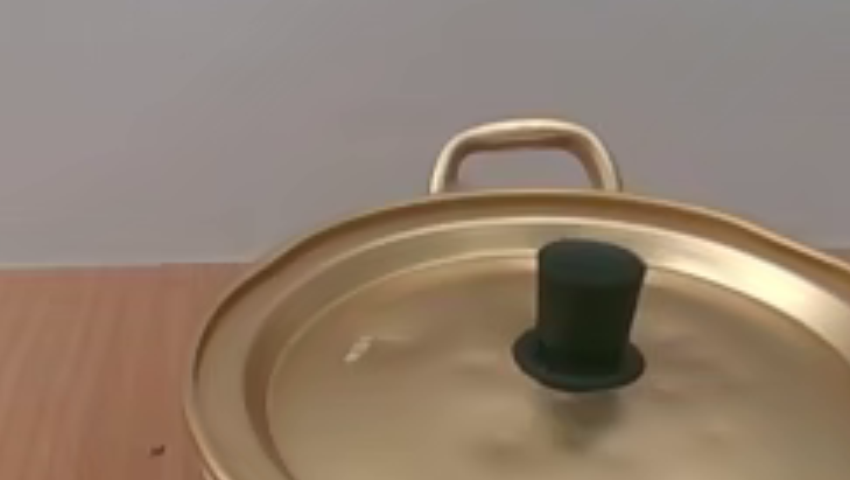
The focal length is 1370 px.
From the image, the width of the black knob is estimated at 0.8 inches.
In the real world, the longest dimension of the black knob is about 1.3 inches.
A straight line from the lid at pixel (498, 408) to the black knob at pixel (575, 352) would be 0.8 inches long.
